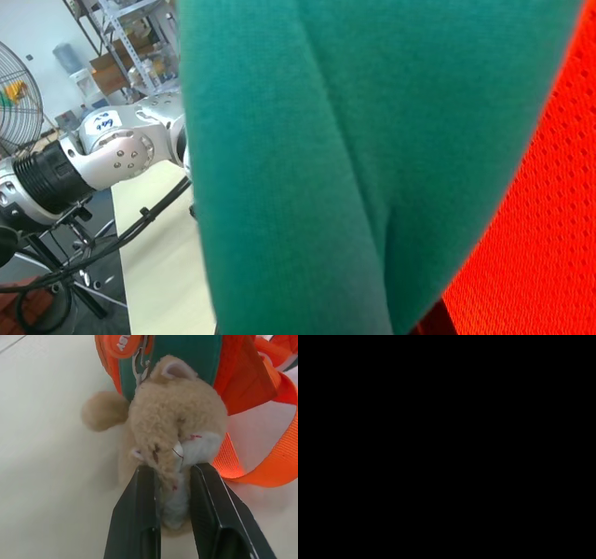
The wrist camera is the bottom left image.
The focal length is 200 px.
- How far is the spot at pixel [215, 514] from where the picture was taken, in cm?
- 6.1 centimeters
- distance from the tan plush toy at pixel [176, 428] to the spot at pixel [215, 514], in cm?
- 3.6 centimeters
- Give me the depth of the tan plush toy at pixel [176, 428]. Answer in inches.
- 3.2 inches
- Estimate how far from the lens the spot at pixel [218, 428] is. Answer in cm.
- 8.5 centimeters
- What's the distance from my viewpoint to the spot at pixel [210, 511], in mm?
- 63 millimeters
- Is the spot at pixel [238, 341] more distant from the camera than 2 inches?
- yes
